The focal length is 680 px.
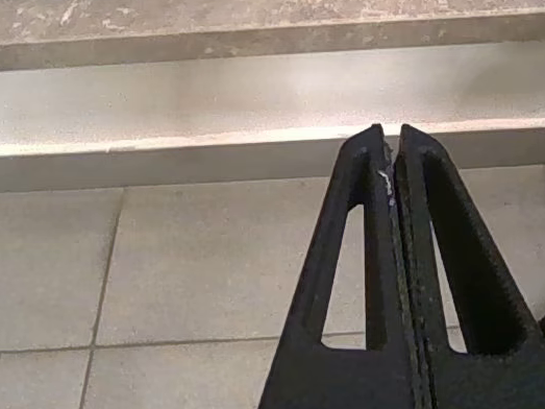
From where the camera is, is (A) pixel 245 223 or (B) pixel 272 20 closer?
(B) pixel 272 20

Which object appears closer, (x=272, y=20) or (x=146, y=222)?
(x=272, y=20)

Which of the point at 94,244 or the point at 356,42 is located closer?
the point at 356,42

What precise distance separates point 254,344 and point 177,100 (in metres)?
0.322

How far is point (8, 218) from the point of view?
0.989 metres

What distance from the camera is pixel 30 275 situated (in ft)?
3.051

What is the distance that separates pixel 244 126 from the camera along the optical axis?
917mm

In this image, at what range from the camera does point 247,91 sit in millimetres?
873

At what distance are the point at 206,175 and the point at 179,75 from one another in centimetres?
17.0

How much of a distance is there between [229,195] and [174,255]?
0.115 metres

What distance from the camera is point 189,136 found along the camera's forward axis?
36.70 inches

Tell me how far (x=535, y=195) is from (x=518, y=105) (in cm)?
13.0

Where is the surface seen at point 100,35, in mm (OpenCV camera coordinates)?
(-192, -190, 775)

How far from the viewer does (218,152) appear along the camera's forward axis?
0.940 metres

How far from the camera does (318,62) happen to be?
83.4 centimetres

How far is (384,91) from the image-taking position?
867 millimetres

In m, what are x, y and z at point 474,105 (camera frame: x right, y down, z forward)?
(0.266, -0.131, 0.880)

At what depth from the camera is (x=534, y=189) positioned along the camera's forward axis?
3.027 feet

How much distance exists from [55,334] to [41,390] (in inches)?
2.77

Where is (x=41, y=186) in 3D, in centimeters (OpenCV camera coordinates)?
(-32.8, -2.8, 100.1)

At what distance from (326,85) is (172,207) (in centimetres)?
27.9
